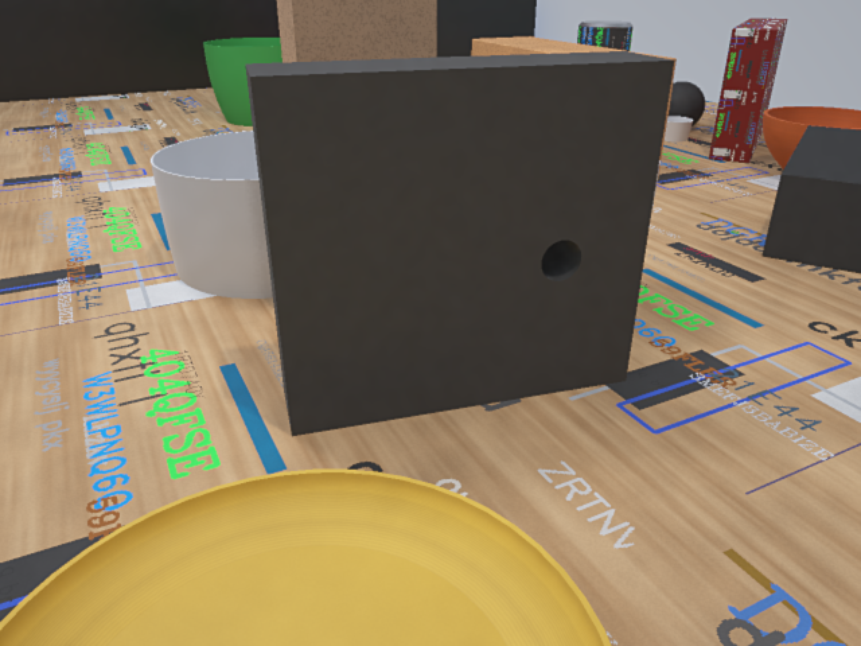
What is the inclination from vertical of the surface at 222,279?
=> around 5 degrees
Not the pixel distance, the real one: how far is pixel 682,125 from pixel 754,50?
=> around 12.8 centimeters
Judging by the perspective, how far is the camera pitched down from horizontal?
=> around 27 degrees
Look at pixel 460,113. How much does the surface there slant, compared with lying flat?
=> around 90 degrees
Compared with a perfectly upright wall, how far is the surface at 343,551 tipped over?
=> around 88 degrees
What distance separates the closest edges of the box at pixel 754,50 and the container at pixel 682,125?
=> around 3.2 centimeters
